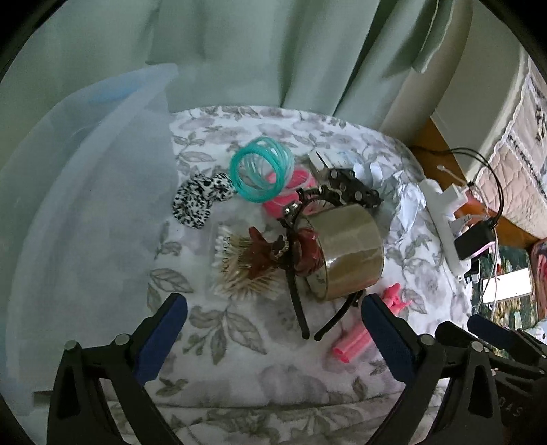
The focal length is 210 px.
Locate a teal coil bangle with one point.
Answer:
(259, 168)

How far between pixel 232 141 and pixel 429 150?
1.310 ft

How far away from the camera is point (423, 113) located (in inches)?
12.45

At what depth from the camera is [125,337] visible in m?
0.06

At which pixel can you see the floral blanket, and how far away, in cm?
(246, 345), 17.8 cm

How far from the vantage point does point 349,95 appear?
0.33 metres

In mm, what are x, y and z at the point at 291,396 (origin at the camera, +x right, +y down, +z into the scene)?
(17, 146, 148)

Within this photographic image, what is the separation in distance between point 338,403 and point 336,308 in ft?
0.34

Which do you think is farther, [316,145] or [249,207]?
[316,145]

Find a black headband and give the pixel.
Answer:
[295, 299]

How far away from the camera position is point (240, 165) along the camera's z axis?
231 millimetres

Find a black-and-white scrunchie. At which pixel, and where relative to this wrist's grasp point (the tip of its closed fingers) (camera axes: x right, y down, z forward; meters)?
(198, 198), offset (-0.076, -0.073, 0.075)

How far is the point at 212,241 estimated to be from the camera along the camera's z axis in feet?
0.75

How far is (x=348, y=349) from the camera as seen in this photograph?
171 millimetres

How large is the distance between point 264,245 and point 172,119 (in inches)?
14.04

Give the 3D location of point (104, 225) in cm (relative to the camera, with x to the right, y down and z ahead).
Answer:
(-11.3, -0.7, 10.7)

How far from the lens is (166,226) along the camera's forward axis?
0.758 feet

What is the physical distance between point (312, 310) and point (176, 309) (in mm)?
148

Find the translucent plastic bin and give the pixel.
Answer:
[85,212]

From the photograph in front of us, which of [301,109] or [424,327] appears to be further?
[301,109]

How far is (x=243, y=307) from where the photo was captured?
0.646 ft
